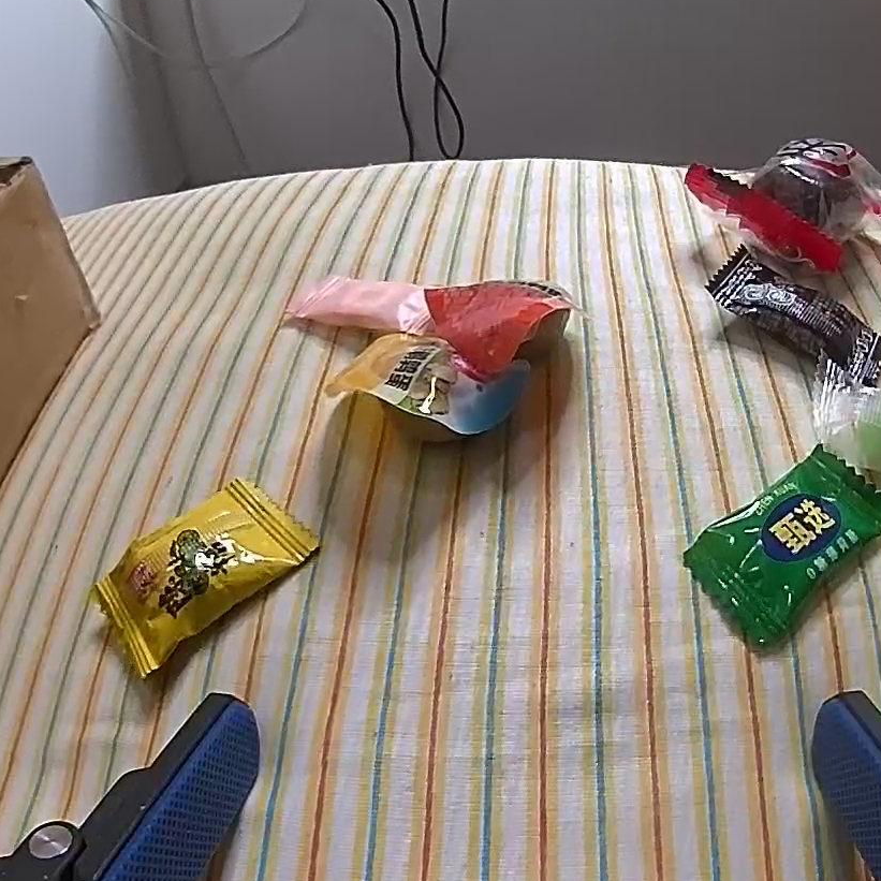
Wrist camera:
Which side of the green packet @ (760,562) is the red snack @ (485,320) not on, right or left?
Right
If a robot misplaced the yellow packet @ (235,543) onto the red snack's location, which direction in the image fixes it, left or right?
Left
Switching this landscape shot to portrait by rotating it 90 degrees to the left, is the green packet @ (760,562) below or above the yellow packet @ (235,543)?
Above
